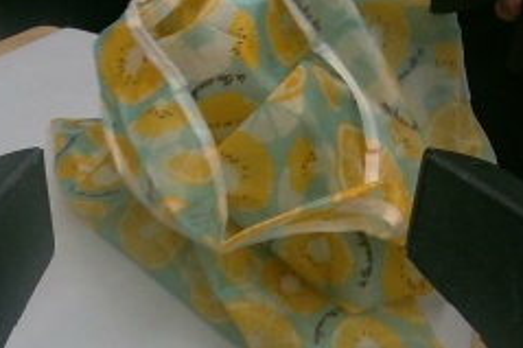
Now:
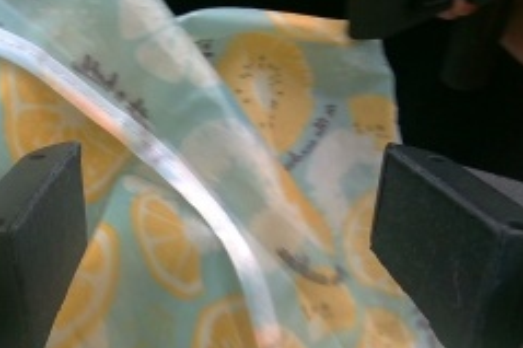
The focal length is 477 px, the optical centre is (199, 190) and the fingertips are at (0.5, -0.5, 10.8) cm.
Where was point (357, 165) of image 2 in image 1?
[435, 87]
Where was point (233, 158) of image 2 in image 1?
[362, 50]
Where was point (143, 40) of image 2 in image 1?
out of view
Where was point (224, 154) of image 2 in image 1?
[358, 48]
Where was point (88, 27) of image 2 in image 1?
out of view
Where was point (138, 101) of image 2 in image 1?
[317, 20]
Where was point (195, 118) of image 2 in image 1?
[345, 28]
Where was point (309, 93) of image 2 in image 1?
[407, 41]
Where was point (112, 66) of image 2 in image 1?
[307, 1]
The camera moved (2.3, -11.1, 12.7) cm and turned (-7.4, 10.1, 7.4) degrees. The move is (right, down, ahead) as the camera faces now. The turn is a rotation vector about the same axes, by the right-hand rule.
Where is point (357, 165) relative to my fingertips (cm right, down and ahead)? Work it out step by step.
Same point in image 1: (435, 87)
Lens distortion: small
With the camera's turn undone = (435, 87) rotated by (7.4, -10.1, -7.4) degrees = (327, 6)
Disparity in y = 6 - 165 = -159 px
Pixels from centre = 6 - 190 = -184 px
Depth = (focal length · move down - pixels from centre · move ahead) / disparity = (477 · (-11.1) - (-184) · 12.7) / (-159) = (-5294.7 - (-2336.8)) / (-159) = -2957.9 / (-159) = 18.6 cm
Right of the camera = (x - centre x) · depth / focal length = (357 - 199) · 18.6 / 477 = 6.2 cm
Down from the camera = (y - centre y) · depth / focal length = (165 - 190) · 18.6 / 477 = -1.0 cm
Offset = (right, down, depth) - fingertips = (6.2, -1.0, 18.6) - (0.5, -0.5, 10.8) = (5.7, -0.5, 7.8) cm
Between the fingers? no
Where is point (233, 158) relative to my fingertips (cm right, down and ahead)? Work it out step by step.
Same point in image 1: (362, 50)
Lens distortion: small
With the camera's turn undone = (362, 50) rotated by (7.4, -10.1, -7.4) degrees = (255, -28)
Disparity in y = -28 - 158 = -186 px
Pixels from centre = -28 - 190 = -218 px
Depth = (focal length · move down - pixels from centre · move ahead) / disparity = (477 · (-11.1) - (-218) · 12.7) / (-186) = (-5294.7 - (-2768.6)) / (-186) = -2526.1 / (-186) = 13.6 cm
Right of the camera = (x - centre x) · depth / focal length = (233 - 199) · 13.6 / 477 = 1.0 cm
Down from the camera = (y - centre y) · depth / focal length = (158 - 190) · 13.6 / 477 = -0.9 cm
Offset = (right, down, depth) - fingertips = (1.0, -0.9, 13.6) - (0.5, -0.5, 10.8) = (0.5, -0.4, 2.8) cm
Between the fingers? no
